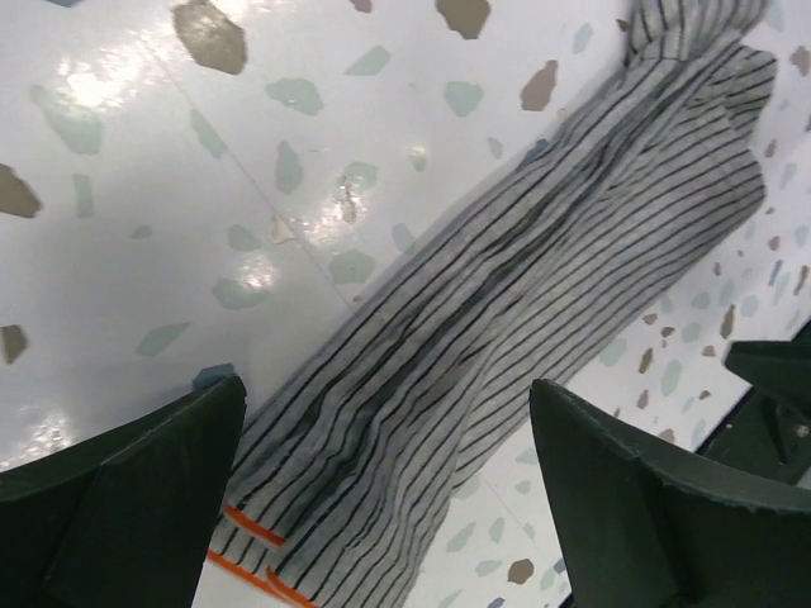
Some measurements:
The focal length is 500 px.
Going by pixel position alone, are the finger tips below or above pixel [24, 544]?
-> Above.
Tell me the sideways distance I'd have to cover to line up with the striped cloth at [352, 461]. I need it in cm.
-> Left: 1.3 centimeters.
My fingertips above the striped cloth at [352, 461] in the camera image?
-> Yes.
